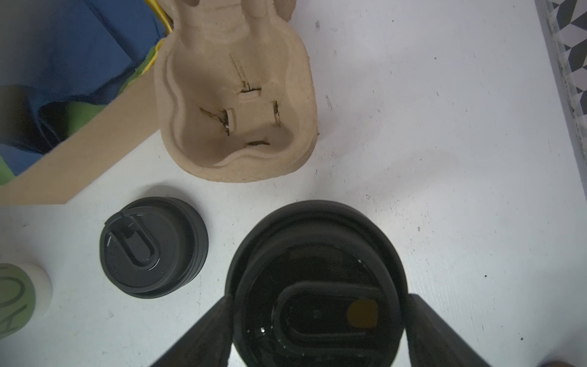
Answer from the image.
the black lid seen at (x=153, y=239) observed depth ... 182 mm
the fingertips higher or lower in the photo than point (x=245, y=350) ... higher
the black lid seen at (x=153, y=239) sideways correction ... left 137 mm
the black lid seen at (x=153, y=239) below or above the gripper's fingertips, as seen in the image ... above
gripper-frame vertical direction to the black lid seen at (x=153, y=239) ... down
